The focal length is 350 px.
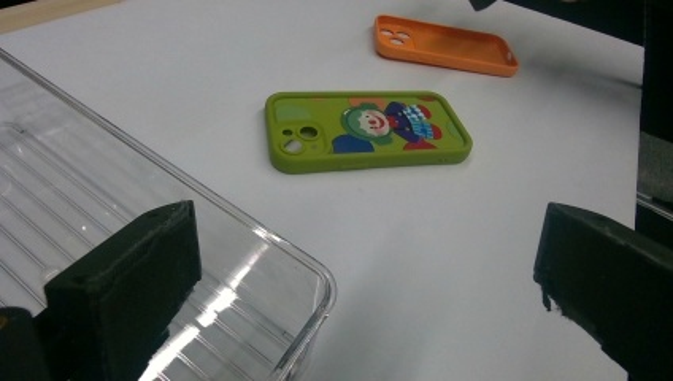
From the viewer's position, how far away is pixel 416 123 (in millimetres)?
268

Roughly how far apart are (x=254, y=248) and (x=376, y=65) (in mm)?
227

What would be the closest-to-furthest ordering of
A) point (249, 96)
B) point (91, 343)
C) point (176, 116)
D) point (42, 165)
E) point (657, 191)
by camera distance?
point (91, 343), point (42, 165), point (176, 116), point (249, 96), point (657, 191)

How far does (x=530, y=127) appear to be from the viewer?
306mm

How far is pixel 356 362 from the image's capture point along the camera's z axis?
16.2cm

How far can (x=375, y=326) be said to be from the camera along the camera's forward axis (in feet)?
0.571

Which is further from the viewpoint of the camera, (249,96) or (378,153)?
(249,96)

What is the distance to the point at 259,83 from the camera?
11.53 inches

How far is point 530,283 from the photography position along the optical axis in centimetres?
20.3

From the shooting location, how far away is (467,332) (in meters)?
0.179

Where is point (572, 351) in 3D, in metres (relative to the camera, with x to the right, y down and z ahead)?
(0.125, 0.085, 0.181)

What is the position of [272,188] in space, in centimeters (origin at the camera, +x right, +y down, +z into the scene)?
(-4.1, -0.2, 22.2)

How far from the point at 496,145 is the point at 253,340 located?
235 mm

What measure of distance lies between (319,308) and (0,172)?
204 mm

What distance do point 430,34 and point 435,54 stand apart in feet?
0.192

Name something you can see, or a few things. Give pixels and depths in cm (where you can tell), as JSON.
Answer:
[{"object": "orange case", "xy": [445, 46], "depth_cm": 37.5}, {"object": "long clear plastic tray", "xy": [96, 191]}]

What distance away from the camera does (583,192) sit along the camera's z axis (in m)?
0.261

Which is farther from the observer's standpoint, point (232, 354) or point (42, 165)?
point (42, 165)
